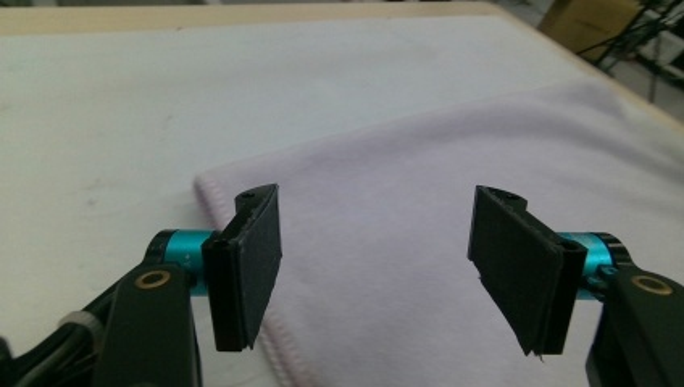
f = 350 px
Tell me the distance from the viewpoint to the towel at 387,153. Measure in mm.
214 millimetres

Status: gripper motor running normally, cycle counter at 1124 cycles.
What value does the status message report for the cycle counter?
The status message reports a cycle counter value of 1124 cycles.

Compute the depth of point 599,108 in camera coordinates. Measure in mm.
338 millimetres

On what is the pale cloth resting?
The pale cloth is resting on a white tabletop.

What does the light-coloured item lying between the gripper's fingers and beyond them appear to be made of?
It appears to be made of soft fabric.

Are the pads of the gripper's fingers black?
Yes, the pads of the gripper's fingers are black.

